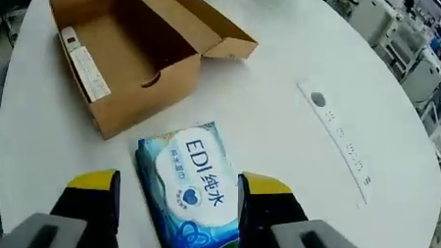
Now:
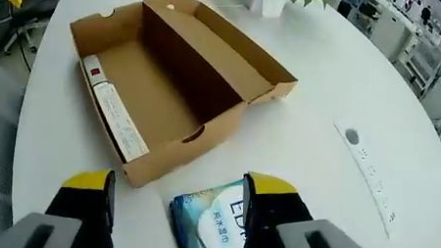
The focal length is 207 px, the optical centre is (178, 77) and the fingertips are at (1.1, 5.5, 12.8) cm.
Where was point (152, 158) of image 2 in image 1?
[114, 99]
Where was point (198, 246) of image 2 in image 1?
[158, 184]
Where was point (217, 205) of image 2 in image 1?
[173, 143]
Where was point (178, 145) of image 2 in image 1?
[139, 90]
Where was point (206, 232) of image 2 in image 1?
[163, 169]
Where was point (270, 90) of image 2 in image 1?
[221, 42]
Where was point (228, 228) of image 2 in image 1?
[185, 166]
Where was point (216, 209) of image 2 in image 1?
[172, 147]
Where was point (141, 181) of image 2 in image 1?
[110, 130]
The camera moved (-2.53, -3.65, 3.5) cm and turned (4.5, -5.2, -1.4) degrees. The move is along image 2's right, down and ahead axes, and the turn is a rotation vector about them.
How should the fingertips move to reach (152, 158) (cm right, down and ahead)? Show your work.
In image 1: (114, 99)
Lens distortion: too large to triangulate
Estimated depth ≈ 18.5 cm
Right of the camera ≈ -2.5 cm
Down from the camera ≈ 7.7 cm
Offset = (right, down, depth) − fingertips = (-2.5, 7.7, 18.5) − (1.1, 5.5, 12.8) = (-3.6, 2.2, 5.7) cm
Between the fingers? no
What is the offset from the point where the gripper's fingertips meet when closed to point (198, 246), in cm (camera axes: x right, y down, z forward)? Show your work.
In image 1: (158, 184)
Lens distortion: too large to triangulate
Estimated depth ≈ 14.5 cm
Right of the camera ≈ 1.8 cm
Down from the camera ≈ 15.8 cm
Offset = (right, down, depth) − fingertips = (1.8, 15.8, 14.5) − (1.1, 5.5, 12.8) = (0.7, 10.3, 1.7) cm
Between the fingers? no
